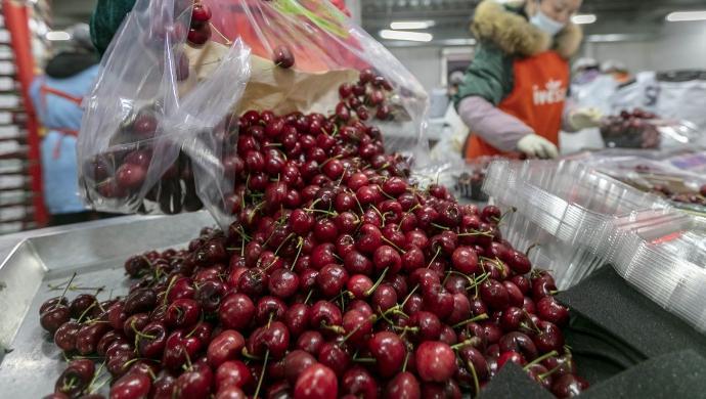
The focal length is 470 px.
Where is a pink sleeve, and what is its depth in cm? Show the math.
Location: (492, 123)
Edges: (459, 103), (519, 139)
Span in the image = √((519 - 459)² + (139 - 103)²) = 70 px
Real span ≈ 23.8 cm
Depth = focal length · real span / span in the image = 470 · 23.8 / 70 = 159.8 cm
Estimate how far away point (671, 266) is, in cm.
67.1
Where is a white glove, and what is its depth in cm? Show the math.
Location: (537, 146)
Edges: (518, 141), (558, 152)
Span in the image = √((558 - 518)² + (152 - 141)²) = 41 px
Real span ≈ 13.4 cm
Depth = focal length · real span / span in the image = 470 · 13.4 / 41 = 153.6 cm
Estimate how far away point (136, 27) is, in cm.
83.5
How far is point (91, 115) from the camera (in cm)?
82.7
